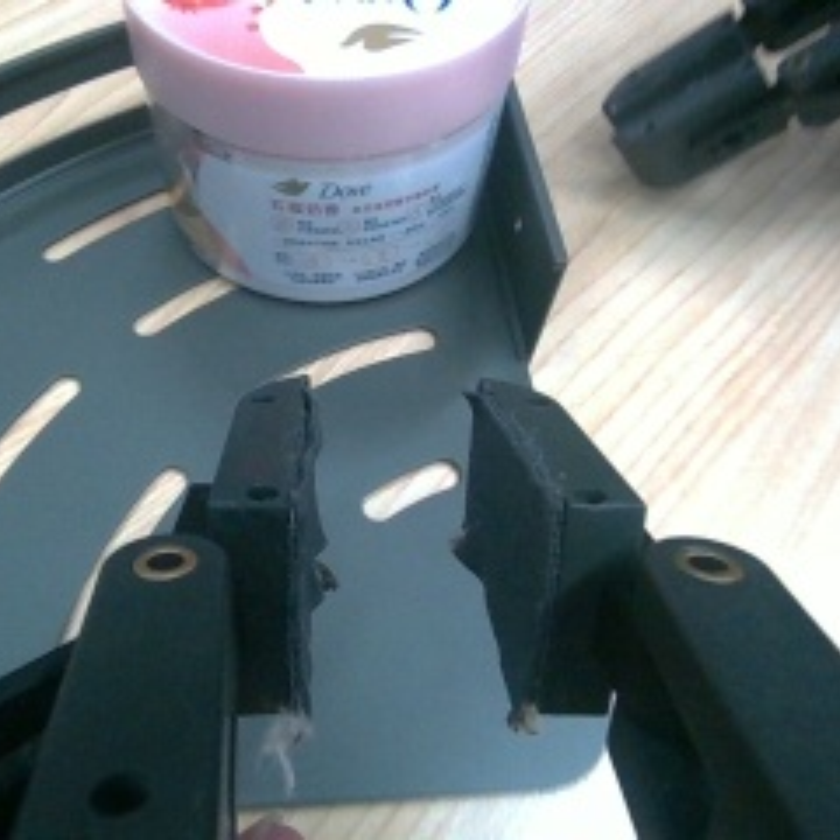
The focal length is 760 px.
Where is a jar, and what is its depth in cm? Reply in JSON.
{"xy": [323, 96], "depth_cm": 15.3}
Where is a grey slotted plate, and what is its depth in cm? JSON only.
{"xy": [411, 740], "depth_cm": 15.1}
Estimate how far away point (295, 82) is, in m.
0.152
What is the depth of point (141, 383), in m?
0.195
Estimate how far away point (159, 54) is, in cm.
16.3
